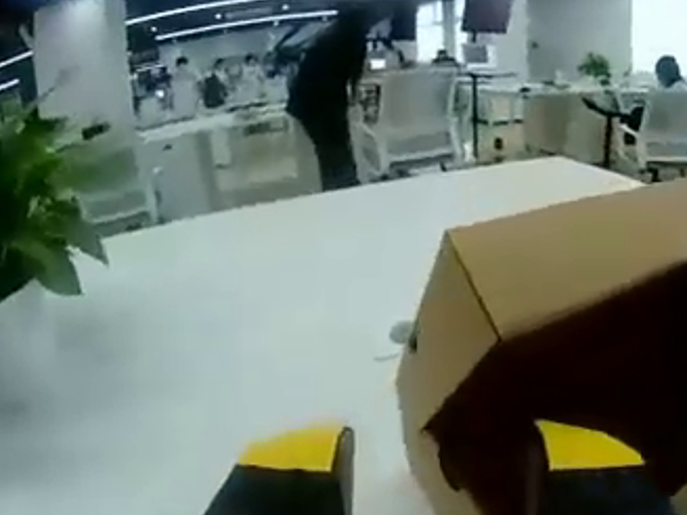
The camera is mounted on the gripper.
> Which of the white table at (200, 331) and the brown cardboard shoe box at (459, 356) is at the greater distance from the camera?
a) the white table b) the brown cardboard shoe box
a)
> What's the camera depth reading for the standing person at (329, 103)?
a) 471.1 centimeters b) 267.8 centimeters c) 828.7 centimeters d) 1457.8 centimeters
b)
> Looking at this photo, what's the depth of pixel (70, 189)?
a) 42.8 centimeters b) 23.4 centimeters
a)
> If you measured straight from the white table at (200, 331) to the brown cardboard shoe box at (459, 356) with a ruler, what would you get?
a) 63.9 centimeters b) 44.2 centimeters
b)
> Pixel (621, 158) closer than 100 centimeters to the lens?
a) No b) Yes
a)
> Tell me how far into the scene pixel (484, 315) sits, measured from the camera.
a) 20.9 centimeters b) 3.6 centimeters c) 6.5 centimeters d) 11.7 centimeters
d)
> I want the one farther from the camera, pixel (373, 484) or pixel (126, 275).
a) pixel (373, 484) b) pixel (126, 275)
b)
